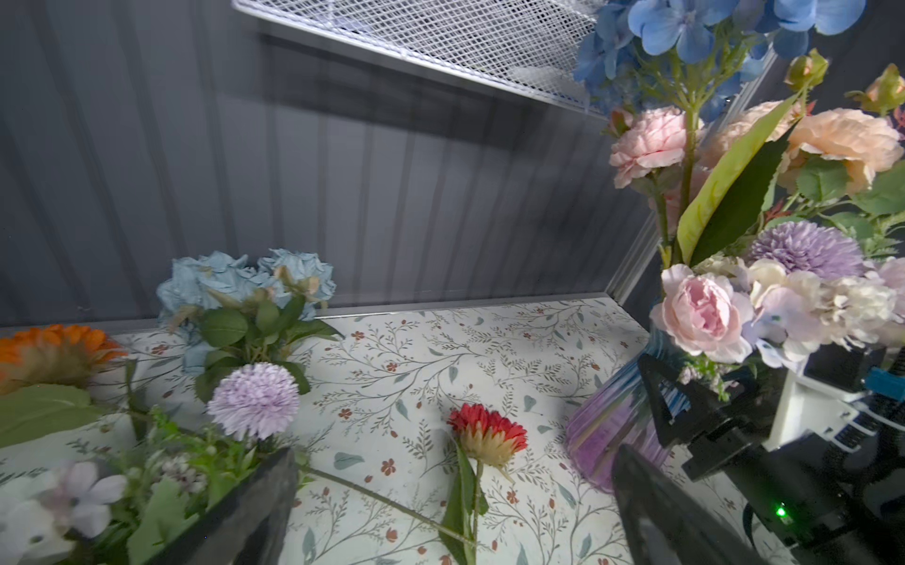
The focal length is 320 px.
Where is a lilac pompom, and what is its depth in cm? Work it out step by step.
Location: (812, 248)
Endpoints: (803, 270), (813, 223)
Size in pixels = sqrt((813 - 803)^2 + (270 - 223)^2) = 48 px
True size ≈ 3.6 cm
Depth = focal length * true size / size in pixels = 320 * 3.6 / 48 = 24.0 cm
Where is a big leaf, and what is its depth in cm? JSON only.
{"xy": [693, 222], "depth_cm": 25.3}
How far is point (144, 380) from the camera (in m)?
0.36
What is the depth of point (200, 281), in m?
0.33
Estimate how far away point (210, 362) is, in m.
0.33
